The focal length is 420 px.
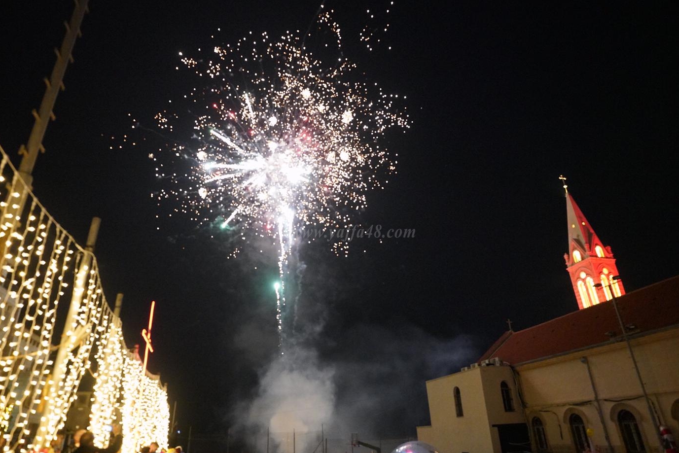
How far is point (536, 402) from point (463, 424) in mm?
4461

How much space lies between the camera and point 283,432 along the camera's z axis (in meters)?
38.3

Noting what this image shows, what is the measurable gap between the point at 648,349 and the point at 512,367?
859 cm

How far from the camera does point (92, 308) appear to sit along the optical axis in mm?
7625

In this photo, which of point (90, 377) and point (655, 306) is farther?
point (90, 377)

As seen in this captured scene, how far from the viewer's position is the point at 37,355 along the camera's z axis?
5.55m

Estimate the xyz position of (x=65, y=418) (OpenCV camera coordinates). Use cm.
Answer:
(-439, 308, 681)

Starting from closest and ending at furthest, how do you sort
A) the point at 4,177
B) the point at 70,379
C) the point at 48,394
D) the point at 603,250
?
1. the point at 4,177
2. the point at 48,394
3. the point at 70,379
4. the point at 603,250

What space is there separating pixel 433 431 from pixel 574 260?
17744mm

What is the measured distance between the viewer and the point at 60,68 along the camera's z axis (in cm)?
464

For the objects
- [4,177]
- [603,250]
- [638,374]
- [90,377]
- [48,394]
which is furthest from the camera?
[603,250]

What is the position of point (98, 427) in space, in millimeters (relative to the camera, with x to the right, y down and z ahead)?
(-4918, 4112, 8664)

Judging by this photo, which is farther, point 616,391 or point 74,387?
point 616,391

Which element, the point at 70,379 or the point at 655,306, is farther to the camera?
the point at 655,306

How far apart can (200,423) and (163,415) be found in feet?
74.0

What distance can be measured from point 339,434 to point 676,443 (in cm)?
2931

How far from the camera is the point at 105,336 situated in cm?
920

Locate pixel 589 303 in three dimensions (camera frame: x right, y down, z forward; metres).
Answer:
(18.82, 5.80, 31.58)

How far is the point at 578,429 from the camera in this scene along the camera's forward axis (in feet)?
68.8

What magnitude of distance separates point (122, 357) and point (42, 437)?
6.11 meters

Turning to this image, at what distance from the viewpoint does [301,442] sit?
113 ft

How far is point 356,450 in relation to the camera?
32.0 m

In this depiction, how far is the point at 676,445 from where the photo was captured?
16444mm
